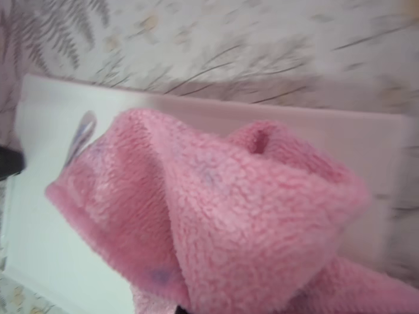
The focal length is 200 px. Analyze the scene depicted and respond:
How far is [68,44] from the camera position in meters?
0.164

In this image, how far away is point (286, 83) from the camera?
0.345 ft

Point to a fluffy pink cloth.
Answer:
[234, 201]

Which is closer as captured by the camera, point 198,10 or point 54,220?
point 198,10

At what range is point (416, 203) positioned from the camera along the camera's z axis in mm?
85

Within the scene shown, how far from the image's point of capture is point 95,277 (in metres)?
0.141

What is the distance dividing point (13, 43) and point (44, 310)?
0.227 m

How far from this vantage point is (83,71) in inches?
6.15

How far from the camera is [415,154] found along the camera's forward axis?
86 millimetres

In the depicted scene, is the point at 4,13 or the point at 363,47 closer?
the point at 363,47

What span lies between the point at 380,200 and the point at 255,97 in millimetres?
73

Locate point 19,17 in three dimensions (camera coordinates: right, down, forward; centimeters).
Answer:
(-18.1, -12.3, 19.1)

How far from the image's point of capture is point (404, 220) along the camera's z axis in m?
0.085

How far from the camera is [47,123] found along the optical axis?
6.59 inches

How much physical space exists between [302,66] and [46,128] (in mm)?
197

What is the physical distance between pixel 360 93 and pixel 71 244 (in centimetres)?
20.5

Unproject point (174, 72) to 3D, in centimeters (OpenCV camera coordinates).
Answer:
(-2.2, -5.0, 12.8)

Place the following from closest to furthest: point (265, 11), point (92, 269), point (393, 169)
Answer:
point (393, 169) < point (265, 11) < point (92, 269)
